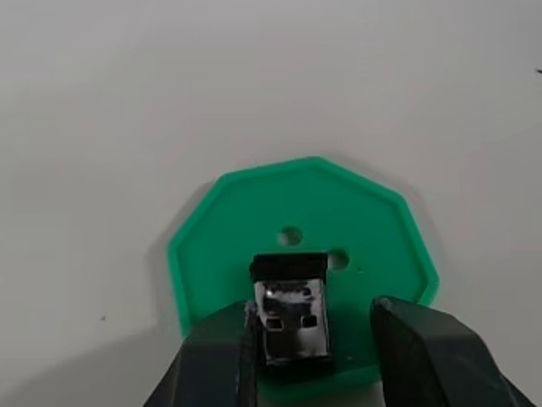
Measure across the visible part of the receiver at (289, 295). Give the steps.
Actual span ≈ 1.9 cm
Opposite edges: (288, 255), (293, 363)
Span in pixels = √((293 − 288)² + (363 − 255)²) = 108 px
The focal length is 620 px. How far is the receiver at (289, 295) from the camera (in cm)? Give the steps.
Depth = focal length × actual span / span in pixels = 620 × 1.9 / 108 = 10.9 cm
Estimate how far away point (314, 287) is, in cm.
10.5
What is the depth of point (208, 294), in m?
0.111
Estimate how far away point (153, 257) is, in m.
0.119
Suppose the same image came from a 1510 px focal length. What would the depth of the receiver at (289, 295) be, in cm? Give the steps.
Depth = focal length × actual span / span in pixels = 1510 × 1.9 / 108 = 26.6 cm
